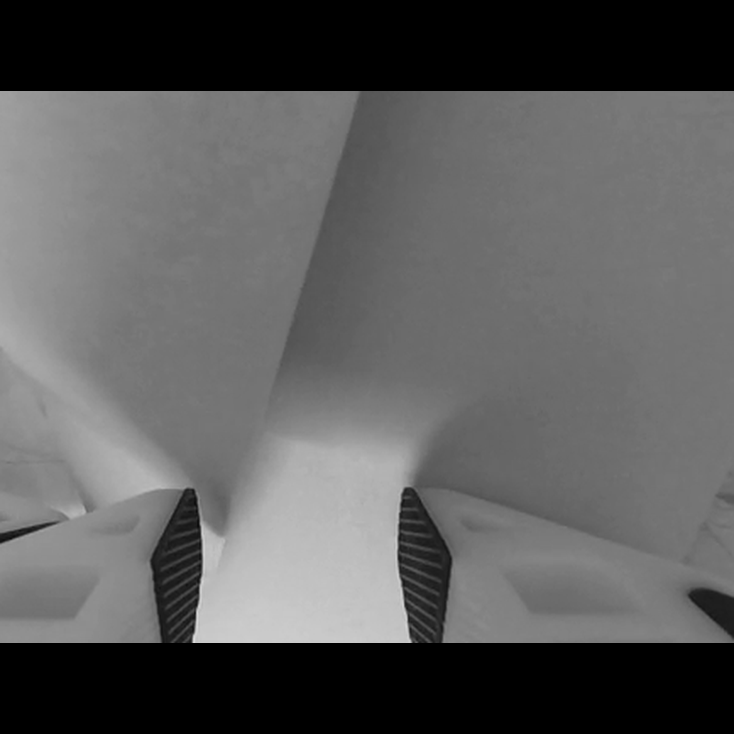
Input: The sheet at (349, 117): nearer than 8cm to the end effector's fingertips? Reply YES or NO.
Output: YES
